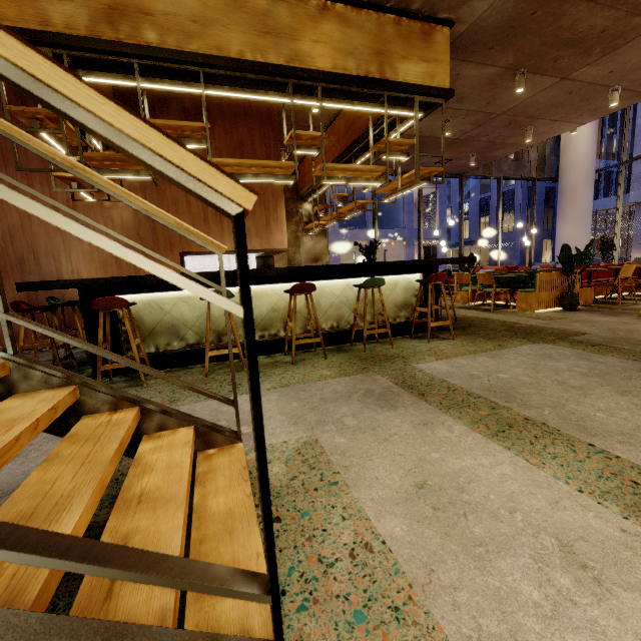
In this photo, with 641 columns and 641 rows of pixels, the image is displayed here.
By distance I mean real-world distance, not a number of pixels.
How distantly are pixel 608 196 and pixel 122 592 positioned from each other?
46667 mm

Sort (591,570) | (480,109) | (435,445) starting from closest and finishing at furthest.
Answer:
(591,570) < (435,445) < (480,109)

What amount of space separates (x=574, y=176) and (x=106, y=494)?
17655mm

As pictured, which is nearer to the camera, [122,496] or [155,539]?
[155,539]

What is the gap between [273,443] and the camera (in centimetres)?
217

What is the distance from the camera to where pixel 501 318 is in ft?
20.2

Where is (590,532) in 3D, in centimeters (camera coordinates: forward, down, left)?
(133, 88, -112)

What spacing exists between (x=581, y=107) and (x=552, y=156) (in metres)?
8.05

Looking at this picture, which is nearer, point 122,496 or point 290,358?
point 122,496

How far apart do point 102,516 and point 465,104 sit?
9.19 meters

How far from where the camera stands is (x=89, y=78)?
3682 mm

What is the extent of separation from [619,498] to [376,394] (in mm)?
1672

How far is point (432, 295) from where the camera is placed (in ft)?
16.2

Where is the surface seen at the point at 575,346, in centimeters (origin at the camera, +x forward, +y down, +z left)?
(403, 32, -321)

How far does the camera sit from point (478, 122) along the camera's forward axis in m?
8.20

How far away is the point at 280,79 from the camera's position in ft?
13.5

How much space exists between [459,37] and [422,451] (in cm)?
627

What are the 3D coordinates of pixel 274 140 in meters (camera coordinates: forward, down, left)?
(6.66, -3.74, 0.95)

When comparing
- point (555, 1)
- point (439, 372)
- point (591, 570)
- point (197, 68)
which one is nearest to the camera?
point (591, 570)

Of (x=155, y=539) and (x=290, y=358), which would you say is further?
(x=290, y=358)

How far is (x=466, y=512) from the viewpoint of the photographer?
1.47 metres

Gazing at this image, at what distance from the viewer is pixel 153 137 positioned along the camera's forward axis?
1.76ft

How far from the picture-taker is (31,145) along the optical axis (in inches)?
55.6
